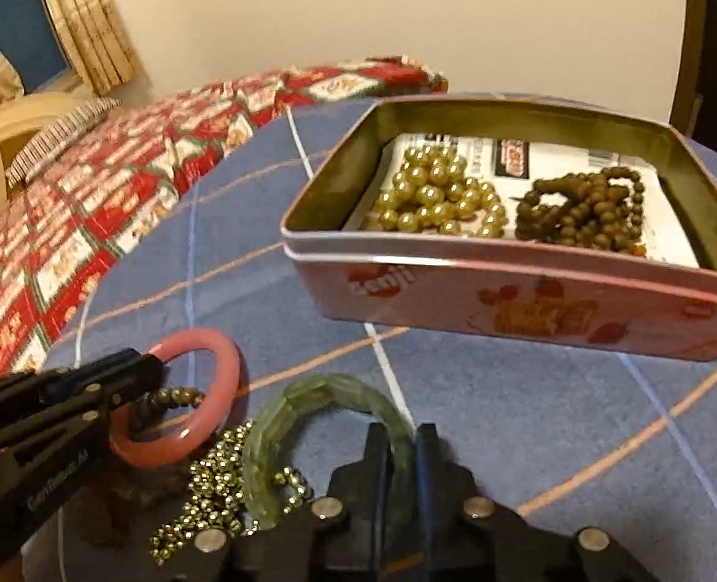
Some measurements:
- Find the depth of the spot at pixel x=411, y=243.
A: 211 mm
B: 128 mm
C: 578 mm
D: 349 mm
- B
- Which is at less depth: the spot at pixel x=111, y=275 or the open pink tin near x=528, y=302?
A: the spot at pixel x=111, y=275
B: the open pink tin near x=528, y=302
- B
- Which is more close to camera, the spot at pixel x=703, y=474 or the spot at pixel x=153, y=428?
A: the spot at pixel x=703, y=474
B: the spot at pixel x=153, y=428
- A
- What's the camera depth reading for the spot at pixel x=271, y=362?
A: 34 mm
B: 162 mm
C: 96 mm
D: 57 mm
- B
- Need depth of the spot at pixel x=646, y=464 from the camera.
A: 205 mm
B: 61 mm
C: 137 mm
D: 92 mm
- D
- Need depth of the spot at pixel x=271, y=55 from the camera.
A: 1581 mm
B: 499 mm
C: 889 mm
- A
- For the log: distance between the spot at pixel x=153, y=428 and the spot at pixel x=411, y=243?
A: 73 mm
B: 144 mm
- B
